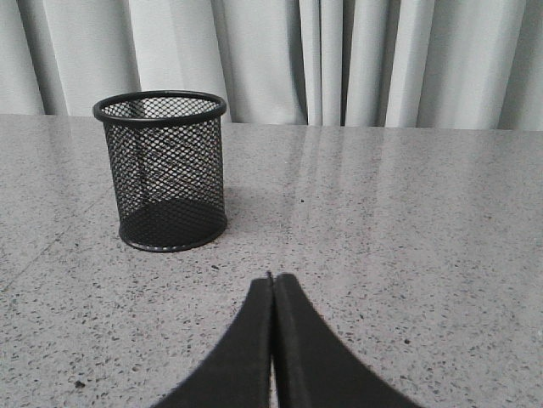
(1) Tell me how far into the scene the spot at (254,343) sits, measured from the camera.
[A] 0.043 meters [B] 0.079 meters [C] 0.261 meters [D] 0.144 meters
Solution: B
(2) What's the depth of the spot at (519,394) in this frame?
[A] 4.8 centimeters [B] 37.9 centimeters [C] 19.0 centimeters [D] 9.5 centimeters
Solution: C
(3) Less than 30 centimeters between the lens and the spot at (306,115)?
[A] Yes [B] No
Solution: B
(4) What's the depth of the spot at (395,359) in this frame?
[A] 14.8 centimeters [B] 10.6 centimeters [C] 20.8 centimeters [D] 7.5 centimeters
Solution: C
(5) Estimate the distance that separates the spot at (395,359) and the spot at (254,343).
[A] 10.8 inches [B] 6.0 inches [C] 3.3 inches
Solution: B
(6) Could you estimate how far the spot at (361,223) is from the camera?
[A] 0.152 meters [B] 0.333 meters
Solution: B
